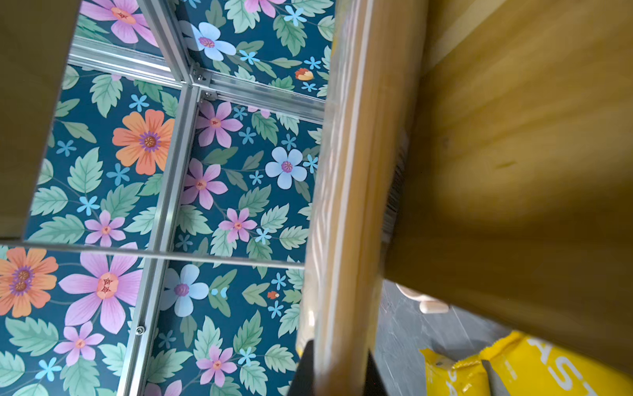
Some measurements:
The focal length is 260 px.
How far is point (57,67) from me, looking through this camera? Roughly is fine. 6 in
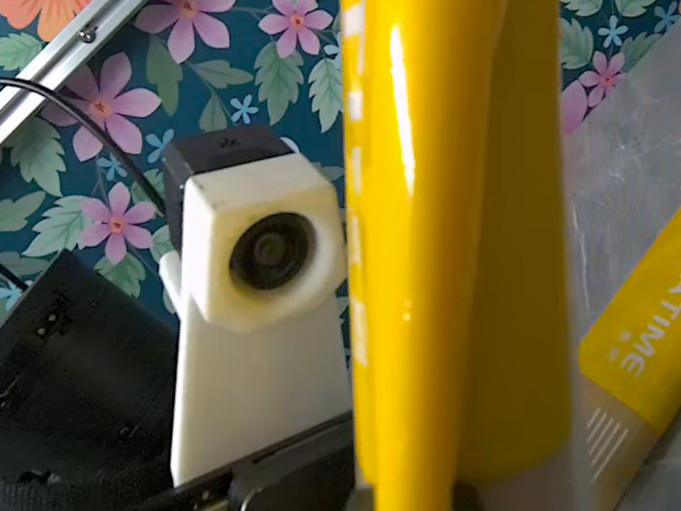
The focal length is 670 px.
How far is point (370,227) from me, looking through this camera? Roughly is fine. 3 in
